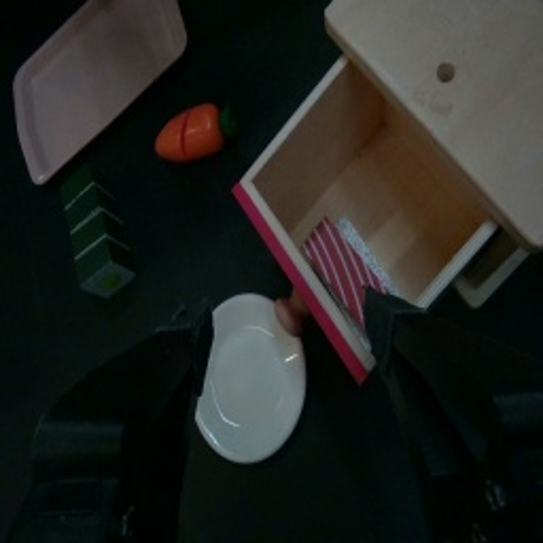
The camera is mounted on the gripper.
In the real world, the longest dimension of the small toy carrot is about eighty-two millimetres.
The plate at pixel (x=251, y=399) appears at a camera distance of two hundred sixty-six millimetres.
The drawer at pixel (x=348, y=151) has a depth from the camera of two hundred sixty-six millimetres.
